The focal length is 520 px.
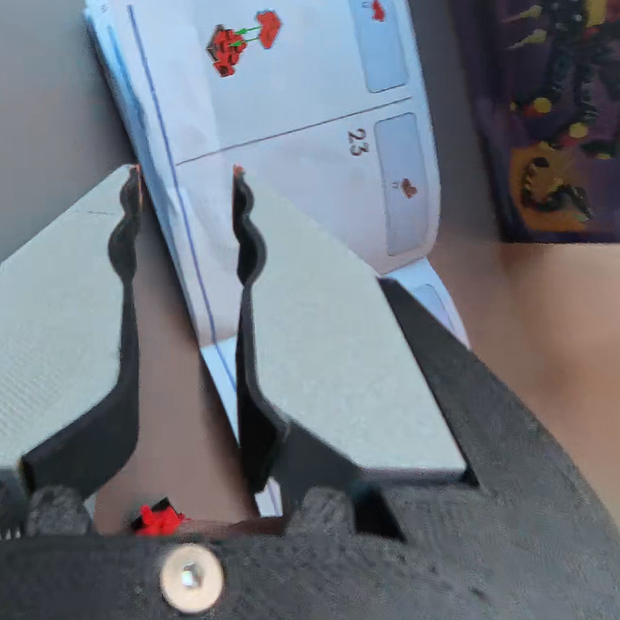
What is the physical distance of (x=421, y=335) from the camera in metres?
0.09

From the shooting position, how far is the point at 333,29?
163 mm

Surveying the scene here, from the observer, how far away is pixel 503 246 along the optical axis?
25.2cm

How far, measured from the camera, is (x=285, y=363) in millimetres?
81

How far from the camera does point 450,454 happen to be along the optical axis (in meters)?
0.07

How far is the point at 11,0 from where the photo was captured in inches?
5.88

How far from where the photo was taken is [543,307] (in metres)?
0.27

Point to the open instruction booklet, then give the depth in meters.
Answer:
(273, 72), 0.160 meters
